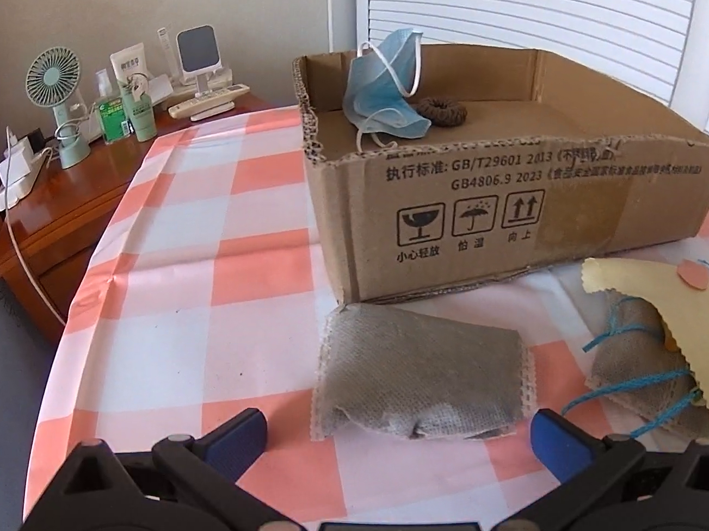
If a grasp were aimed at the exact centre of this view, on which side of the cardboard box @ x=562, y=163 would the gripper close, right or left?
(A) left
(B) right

(A) left

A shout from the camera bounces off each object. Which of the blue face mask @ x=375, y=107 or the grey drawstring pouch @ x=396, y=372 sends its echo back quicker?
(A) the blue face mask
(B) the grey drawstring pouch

(B) the grey drawstring pouch

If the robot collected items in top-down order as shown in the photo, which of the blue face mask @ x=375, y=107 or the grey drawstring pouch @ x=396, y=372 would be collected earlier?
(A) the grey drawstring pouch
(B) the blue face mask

(B) the blue face mask

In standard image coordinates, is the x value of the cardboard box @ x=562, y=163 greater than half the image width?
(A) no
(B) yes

(B) yes

